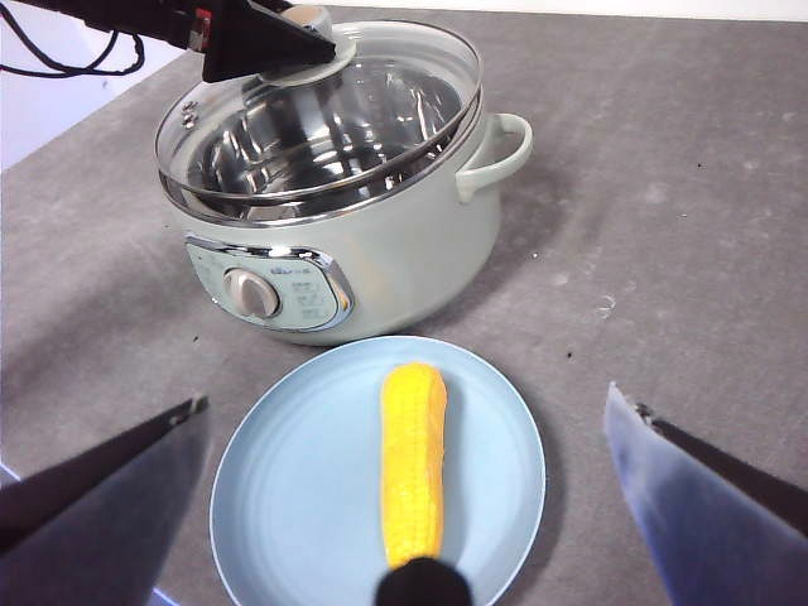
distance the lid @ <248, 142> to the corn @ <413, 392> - 0.26 meters
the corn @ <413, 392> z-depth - 0.35 meters
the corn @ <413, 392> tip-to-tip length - 0.12 meters
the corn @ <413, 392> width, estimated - 0.03 meters
